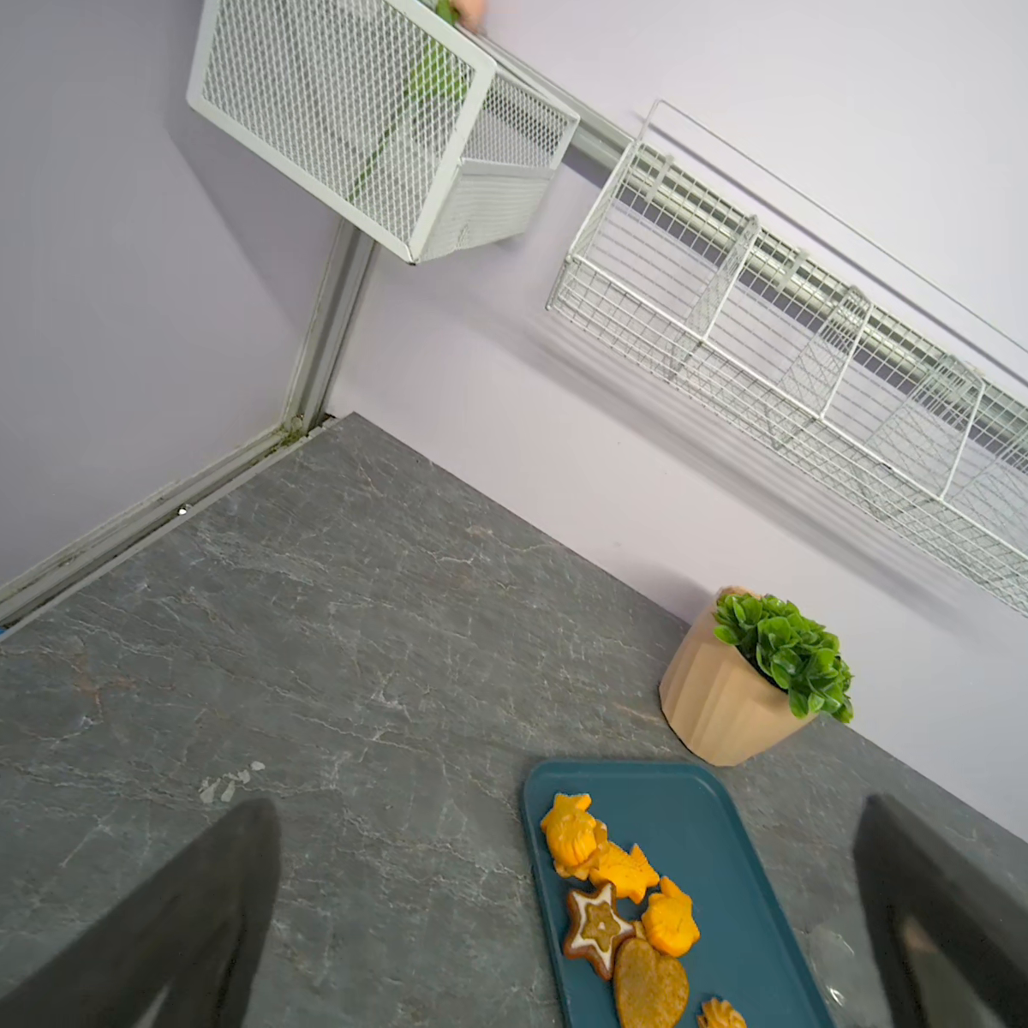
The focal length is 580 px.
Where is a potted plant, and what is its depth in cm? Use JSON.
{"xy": [760, 672], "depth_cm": 49.3}
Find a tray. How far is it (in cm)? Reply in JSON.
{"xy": [662, 808], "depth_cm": 49.1}
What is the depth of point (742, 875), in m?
0.481
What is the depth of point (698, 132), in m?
0.516
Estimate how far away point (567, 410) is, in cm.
65.5
